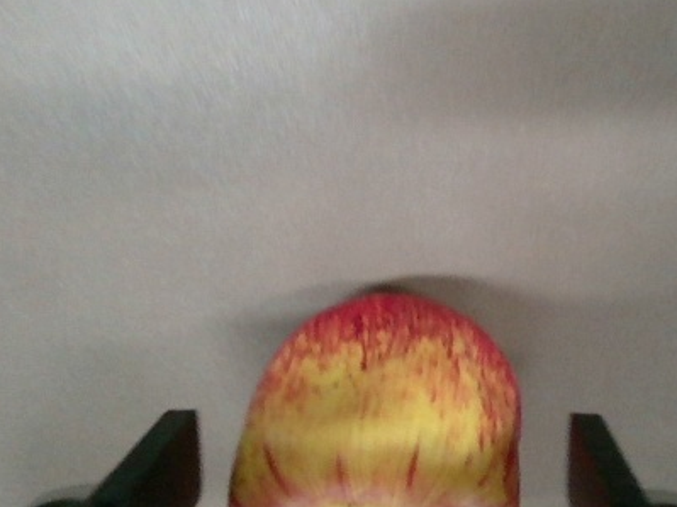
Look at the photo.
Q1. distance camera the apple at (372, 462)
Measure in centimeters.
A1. 12.8

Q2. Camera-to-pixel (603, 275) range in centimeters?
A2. 17.2

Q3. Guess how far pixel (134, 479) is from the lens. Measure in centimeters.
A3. 13.0

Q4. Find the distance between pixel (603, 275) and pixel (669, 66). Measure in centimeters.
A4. 5.7

